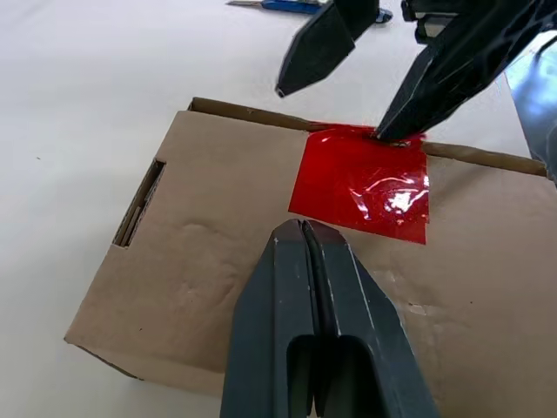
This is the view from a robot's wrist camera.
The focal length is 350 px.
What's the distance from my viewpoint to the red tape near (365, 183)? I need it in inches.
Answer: roughly 4.5 inches
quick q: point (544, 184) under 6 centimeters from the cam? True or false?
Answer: false
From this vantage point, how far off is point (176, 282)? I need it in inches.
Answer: roughly 3.7 inches
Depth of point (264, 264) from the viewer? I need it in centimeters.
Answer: roughly 7.9 centimeters
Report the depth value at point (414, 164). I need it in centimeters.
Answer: roughly 11.9 centimeters
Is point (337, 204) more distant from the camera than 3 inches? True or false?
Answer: true
